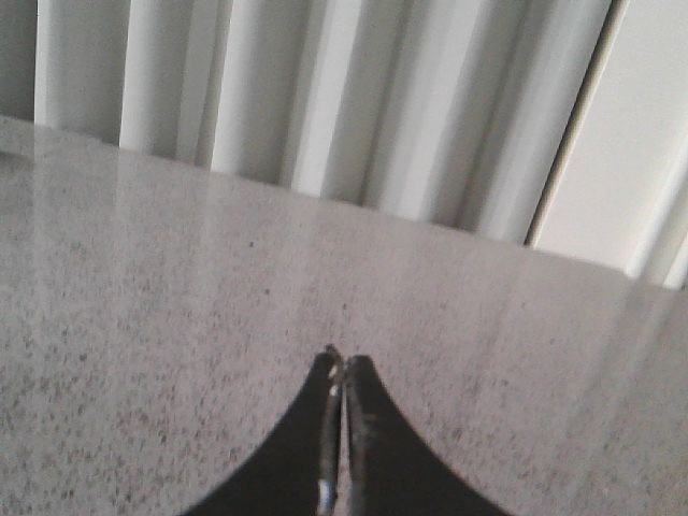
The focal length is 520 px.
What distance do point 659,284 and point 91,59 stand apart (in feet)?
2.413

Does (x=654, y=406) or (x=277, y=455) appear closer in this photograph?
(x=277, y=455)

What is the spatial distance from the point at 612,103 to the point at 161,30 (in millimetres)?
520

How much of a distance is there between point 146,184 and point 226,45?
19.7 cm

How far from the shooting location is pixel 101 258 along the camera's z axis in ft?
1.268

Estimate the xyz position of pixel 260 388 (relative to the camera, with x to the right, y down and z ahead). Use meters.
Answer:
(-0.048, 0.077, 0.288)

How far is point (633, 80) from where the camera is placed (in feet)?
1.882

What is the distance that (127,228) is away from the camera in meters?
0.445

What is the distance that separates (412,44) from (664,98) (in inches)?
11.03

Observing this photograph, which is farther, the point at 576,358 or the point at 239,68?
the point at 239,68

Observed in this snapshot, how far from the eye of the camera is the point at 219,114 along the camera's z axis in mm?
650

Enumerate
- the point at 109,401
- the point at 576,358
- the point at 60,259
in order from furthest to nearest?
the point at 576,358 > the point at 60,259 > the point at 109,401

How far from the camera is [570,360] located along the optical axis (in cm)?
39.7

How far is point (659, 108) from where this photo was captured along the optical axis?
57.3 cm

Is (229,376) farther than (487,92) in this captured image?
No

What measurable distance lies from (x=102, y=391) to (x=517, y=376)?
0.835ft

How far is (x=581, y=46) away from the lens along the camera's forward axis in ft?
1.888

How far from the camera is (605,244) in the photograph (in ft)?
2.075

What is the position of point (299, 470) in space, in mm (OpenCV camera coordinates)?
(-6, 30, 70)

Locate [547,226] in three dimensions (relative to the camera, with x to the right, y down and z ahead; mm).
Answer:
(244, -25, 647)

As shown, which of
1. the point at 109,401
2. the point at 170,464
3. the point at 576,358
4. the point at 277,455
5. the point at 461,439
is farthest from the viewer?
the point at 576,358

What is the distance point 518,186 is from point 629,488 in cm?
41.4

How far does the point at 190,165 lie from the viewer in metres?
0.695
